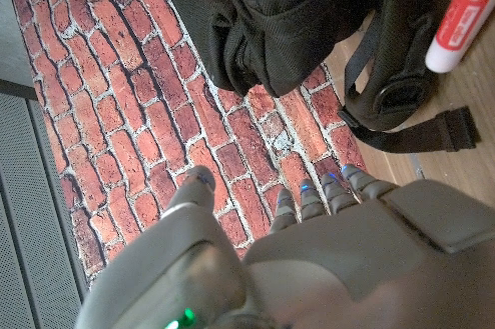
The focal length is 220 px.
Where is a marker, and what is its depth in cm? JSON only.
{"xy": [464, 18], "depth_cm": 10.6}
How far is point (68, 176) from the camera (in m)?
0.648
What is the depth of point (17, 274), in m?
1.047
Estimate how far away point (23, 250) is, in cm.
109.0
